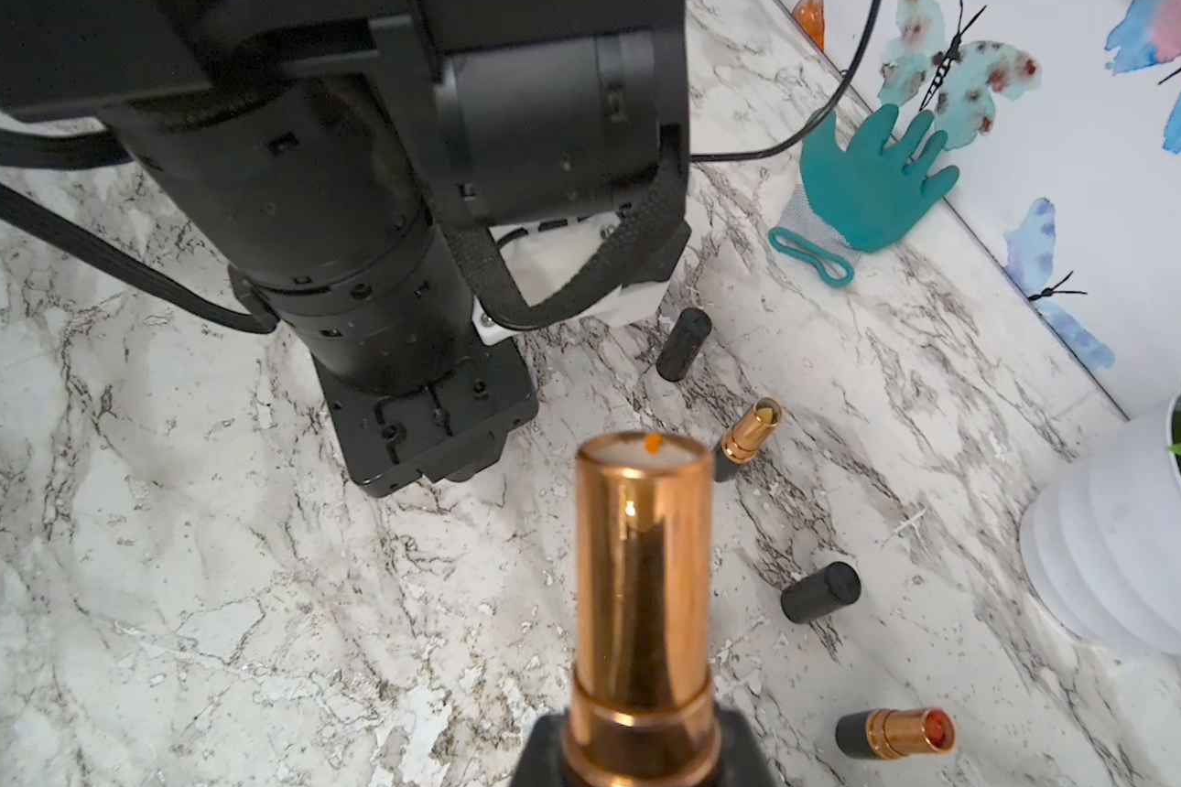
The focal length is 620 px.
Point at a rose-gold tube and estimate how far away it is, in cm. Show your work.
Position in the image: (670, 756)
Endpoints: (578, 626), (707, 626)
Size in the image = 707 - 578 = 129 px
True size ≈ 1.5 cm
Distance from the camera = focal length · true size / size in the image = 620 · 1.5 / 129 = 7.2 cm
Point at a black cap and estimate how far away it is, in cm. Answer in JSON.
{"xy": [823, 592], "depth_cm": 29.8}
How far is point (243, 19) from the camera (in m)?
0.10
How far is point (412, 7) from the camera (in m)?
0.10
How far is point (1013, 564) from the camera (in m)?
0.38
